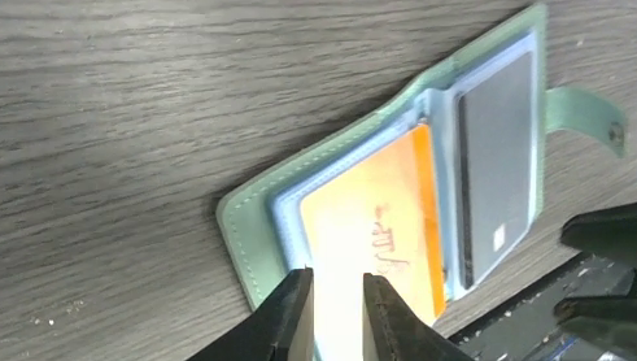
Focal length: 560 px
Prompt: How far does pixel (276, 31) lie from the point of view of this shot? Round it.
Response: Approximately 15 centimeters

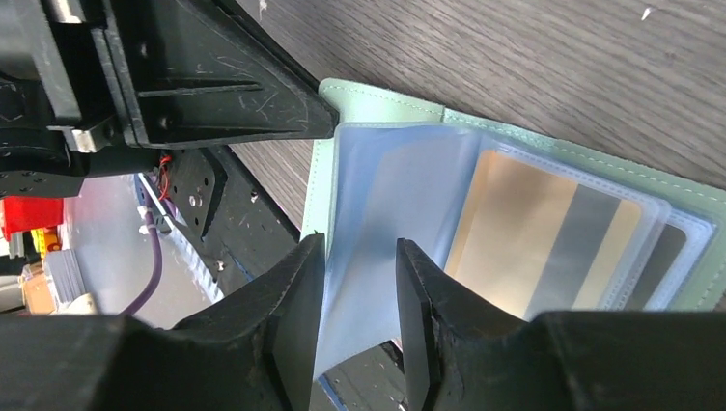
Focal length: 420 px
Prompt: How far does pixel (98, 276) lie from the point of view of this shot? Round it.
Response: Approximately 59 centimeters

